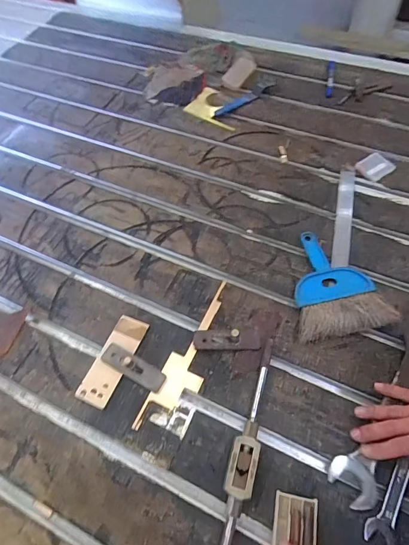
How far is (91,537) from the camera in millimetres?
429

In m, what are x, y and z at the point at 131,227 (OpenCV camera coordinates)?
(-0.135, -0.082, 0.658)

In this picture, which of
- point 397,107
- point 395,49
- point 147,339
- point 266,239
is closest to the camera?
point 147,339

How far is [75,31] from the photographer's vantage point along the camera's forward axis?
1.051m

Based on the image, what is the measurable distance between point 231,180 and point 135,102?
346mm

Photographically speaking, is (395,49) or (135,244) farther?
(395,49)

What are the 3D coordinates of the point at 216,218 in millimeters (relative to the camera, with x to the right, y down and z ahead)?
(23, -101, 663)

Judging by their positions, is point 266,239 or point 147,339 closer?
point 147,339

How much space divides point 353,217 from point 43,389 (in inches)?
22.95

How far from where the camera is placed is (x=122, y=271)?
24.03 inches

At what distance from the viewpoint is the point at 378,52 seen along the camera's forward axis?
1874mm

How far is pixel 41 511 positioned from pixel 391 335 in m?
0.529

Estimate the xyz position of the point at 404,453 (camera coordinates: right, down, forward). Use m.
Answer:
(0.235, 0.213, 0.418)

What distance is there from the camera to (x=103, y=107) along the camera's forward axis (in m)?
0.848

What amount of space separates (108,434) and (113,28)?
105.8 centimetres

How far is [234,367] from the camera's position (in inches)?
20.12

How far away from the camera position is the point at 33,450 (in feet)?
1.546

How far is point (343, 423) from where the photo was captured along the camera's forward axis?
46.6 centimetres

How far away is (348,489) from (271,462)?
0.308 ft

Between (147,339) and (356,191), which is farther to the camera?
(356,191)

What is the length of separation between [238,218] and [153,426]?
378mm

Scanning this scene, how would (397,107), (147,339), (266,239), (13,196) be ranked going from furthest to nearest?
(397,107), (13,196), (266,239), (147,339)

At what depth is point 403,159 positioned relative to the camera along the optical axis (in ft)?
2.337
